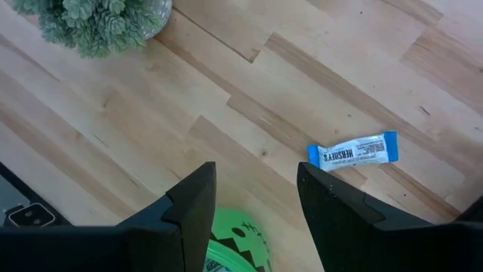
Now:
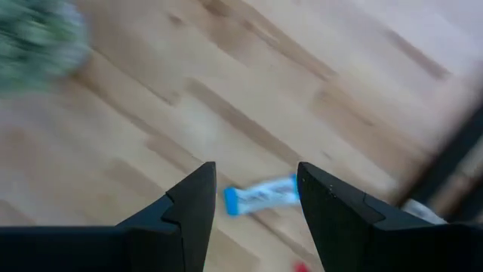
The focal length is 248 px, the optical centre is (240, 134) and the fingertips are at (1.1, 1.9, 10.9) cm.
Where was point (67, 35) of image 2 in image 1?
out of view
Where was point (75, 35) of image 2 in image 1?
out of view
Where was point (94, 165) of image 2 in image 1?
[179, 123]
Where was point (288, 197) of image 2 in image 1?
[375, 156]
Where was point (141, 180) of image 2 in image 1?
[222, 138]
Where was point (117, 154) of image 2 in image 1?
[199, 112]
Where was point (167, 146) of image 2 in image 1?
[248, 104]
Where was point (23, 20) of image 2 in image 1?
out of view
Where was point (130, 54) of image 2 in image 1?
[209, 11]
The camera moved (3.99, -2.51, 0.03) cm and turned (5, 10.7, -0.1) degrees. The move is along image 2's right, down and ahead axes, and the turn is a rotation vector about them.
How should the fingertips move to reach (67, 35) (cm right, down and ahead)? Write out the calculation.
Same point in image 1: out of view, so can't triangulate
Depth by eye ≈ 21.8 cm
Right of the camera ≈ -15.4 cm
Down from the camera ≈ -8.9 cm
Offset = (right, down, depth) - fingertips = (-15.4, -8.9, 21.8) - (1.1, 1.9, 10.9) = (-16.5, -10.8, 10.9) cm
Between the fingers? no
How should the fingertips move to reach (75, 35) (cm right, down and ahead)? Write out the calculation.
Same point in image 1: out of view, so can't triangulate
Depth by eye ≈ 22.4 cm
Right of the camera ≈ -15.1 cm
Down from the camera ≈ -9.1 cm
Offset = (right, down, depth) - fingertips = (-15.1, -9.1, 22.4) - (1.1, 1.9, 10.9) = (-16.2, -11.0, 11.5) cm
Between the fingers? no
